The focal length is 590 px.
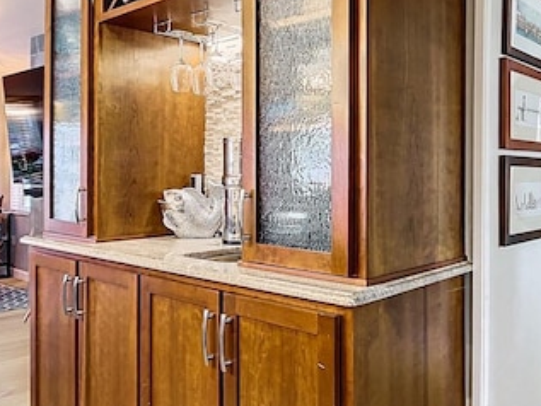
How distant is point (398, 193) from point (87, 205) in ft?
5.15

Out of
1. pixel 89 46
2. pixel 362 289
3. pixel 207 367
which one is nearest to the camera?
pixel 362 289

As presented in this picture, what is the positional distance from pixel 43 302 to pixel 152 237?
628mm

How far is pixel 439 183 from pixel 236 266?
2.36 ft

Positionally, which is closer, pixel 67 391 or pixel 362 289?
pixel 362 289

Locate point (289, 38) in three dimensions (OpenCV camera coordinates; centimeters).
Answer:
(6, -52, 185)

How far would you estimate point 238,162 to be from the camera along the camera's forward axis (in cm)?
287

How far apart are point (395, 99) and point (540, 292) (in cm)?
121

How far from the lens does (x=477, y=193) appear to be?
1996mm

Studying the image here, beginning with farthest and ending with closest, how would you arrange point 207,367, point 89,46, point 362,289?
point 89,46, point 207,367, point 362,289

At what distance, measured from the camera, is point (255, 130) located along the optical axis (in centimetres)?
194

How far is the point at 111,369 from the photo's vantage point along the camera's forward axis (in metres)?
2.57

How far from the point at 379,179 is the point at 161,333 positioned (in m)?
1.07

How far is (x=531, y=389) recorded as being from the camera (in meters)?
2.35

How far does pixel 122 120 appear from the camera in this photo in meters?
2.86

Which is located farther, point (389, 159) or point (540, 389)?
point (540, 389)

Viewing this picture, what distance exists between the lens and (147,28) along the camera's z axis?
9.39 feet

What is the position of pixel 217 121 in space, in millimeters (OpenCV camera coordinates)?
(-268, -429, 3139)

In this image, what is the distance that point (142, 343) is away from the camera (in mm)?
2373

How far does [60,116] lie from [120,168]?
0.49 metres

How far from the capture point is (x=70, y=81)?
9.76ft

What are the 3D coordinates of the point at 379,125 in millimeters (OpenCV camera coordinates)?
(314, -223, 1662)

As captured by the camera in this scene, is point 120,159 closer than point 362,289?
No
